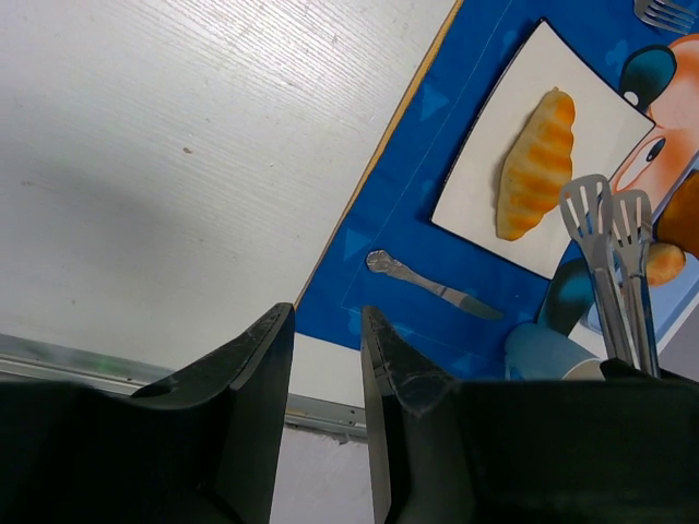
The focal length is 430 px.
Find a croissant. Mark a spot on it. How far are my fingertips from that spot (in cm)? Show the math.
Where the fingertips would meet: at (325, 314), depth ≈ 14.9 cm
Croissant: at (535, 164), depth ≈ 42.7 cm
Forward = object depth - fingertip depth = 42.7 - 14.9 = 27.8 cm
Right of the fingertips ≈ 20.0 cm
Down from the fingertips ≈ -11.9 cm
Total distance = √(forward² + right² + down²) = √(27.8² + 20.0² + (-11.9)²) = 36.3 cm
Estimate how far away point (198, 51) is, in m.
0.326
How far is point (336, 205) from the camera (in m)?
0.419
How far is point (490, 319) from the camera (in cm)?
55.8
